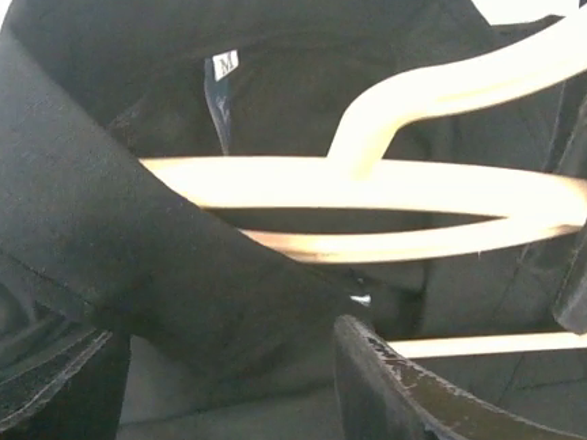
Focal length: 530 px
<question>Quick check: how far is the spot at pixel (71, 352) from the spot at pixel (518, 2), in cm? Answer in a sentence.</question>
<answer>Taking depth into account, the spot at pixel (71, 352) and the spot at pixel (518, 2) are 27.1 centimeters apart.</answer>
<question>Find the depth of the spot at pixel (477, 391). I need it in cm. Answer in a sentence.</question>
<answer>The spot at pixel (477, 391) lies at roughly 22.1 centimeters from the camera.</answer>
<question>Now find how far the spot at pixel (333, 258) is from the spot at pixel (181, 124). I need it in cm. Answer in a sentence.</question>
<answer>The Euclidean distance from the spot at pixel (181, 124) to the spot at pixel (333, 258) measures 9.4 centimeters.</answer>
